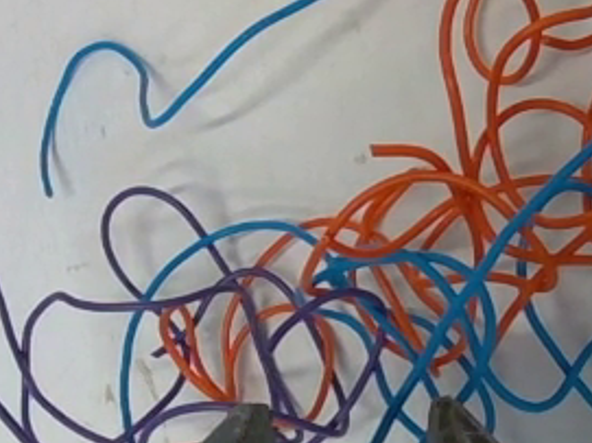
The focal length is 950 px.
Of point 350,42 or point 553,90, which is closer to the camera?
point 553,90

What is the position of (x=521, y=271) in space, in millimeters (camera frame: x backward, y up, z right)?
(-184, -10, 45)

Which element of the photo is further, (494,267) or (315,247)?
(315,247)

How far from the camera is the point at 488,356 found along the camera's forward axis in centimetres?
18.9

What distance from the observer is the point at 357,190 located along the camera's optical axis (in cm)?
21.0

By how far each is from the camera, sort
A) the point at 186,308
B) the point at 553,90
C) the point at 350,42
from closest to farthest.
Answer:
the point at 553,90, the point at 350,42, the point at 186,308

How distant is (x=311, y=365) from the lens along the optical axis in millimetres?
218

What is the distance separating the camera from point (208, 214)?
0.24 m

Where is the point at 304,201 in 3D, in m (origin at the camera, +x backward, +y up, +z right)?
(-0.219, 0.004, 0.002)

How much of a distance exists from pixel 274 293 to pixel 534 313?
0.07 metres

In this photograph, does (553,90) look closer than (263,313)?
Yes

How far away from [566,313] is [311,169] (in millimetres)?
69

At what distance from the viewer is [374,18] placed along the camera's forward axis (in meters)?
0.21

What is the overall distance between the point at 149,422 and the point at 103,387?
0.066 ft

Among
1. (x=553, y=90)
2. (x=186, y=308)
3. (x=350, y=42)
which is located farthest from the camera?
(x=186, y=308)

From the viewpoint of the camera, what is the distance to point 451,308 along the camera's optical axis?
0.631 feet

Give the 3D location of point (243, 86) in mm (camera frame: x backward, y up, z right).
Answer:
(-230, 32, -12)

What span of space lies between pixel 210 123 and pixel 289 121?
24 millimetres

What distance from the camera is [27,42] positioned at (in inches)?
11.03

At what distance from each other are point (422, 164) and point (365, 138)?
0.02 m

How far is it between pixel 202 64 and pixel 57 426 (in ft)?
0.37

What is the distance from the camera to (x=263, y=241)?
0.23 meters

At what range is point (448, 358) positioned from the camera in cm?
19.5
